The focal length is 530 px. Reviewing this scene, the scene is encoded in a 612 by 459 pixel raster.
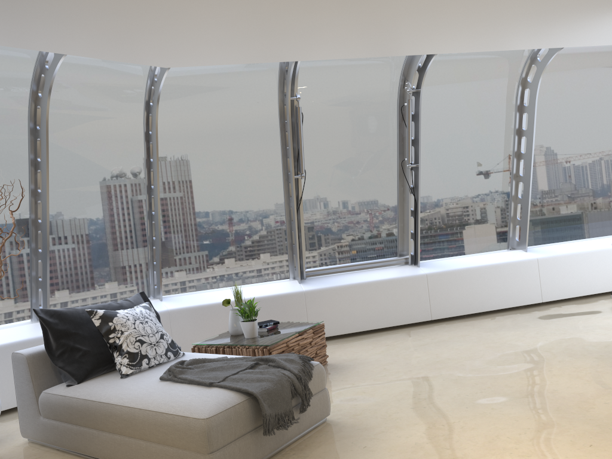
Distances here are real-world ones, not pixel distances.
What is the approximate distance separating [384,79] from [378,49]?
4.48ft

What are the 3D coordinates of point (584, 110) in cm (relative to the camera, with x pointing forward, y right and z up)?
(700, 367, 157)

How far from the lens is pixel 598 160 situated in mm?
7258

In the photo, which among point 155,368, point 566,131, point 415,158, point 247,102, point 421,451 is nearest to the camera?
point 421,451

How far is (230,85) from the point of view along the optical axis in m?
5.80

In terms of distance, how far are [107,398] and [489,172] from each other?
17.7 feet

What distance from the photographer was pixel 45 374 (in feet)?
12.9

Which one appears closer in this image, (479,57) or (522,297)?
(479,57)

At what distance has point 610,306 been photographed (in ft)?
20.9

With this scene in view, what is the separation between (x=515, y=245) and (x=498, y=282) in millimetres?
817

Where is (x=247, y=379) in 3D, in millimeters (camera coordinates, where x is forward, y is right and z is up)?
(3277, -360, -926)

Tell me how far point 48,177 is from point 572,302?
248 inches

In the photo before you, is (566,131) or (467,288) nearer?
(467,288)

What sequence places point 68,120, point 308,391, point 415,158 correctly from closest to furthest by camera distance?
point 308,391 → point 68,120 → point 415,158

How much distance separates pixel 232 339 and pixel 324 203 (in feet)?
7.65

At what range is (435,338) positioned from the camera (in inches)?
227

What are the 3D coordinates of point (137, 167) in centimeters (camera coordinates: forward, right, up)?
(584, -186, 68)

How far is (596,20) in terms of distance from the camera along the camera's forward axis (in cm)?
474

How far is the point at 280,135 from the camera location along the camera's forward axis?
6177 millimetres

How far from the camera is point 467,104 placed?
260 inches

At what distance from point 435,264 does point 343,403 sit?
3.16m

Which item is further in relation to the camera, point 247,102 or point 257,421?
point 247,102

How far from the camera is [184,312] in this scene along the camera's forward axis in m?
5.90
